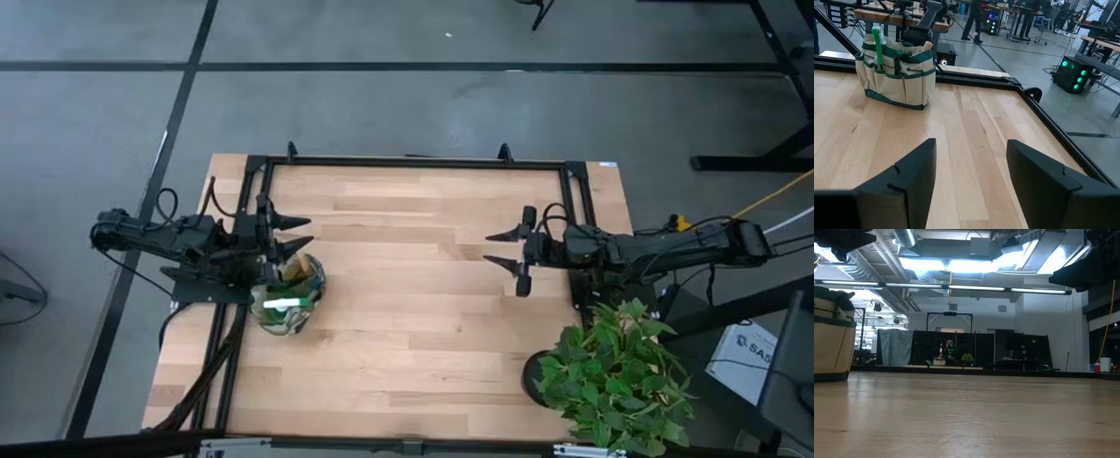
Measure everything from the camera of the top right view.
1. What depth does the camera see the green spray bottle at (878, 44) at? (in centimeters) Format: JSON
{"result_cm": 41}
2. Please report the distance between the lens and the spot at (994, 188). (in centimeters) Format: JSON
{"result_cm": 36}
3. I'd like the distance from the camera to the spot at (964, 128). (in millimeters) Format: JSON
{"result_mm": 494}
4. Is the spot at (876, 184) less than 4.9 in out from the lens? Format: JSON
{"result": true}
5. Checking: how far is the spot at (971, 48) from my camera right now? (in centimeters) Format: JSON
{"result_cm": 448}
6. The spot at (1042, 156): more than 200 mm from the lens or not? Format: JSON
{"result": false}
